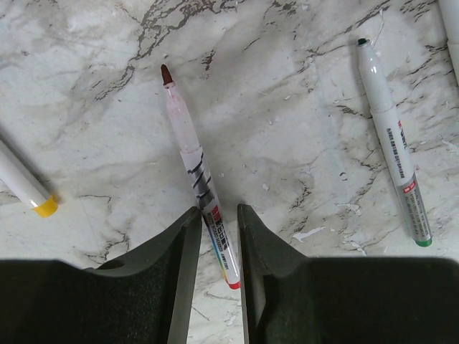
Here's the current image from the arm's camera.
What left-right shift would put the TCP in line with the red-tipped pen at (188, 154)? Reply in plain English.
The off-center distance of the red-tipped pen at (188, 154) from the gripper centerline is 1.2 cm left.
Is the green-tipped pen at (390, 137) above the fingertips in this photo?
Yes.
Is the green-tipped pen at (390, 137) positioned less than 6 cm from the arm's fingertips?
No.
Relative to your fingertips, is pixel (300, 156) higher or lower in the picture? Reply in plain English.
In the picture, pixel (300, 156) appears higher than the fingertips.
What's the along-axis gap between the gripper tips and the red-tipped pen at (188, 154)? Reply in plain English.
The forward offset of the red-tipped pen at (188, 154) from the gripper's fingertips along the gripper's pointing direction is 0.5 cm.
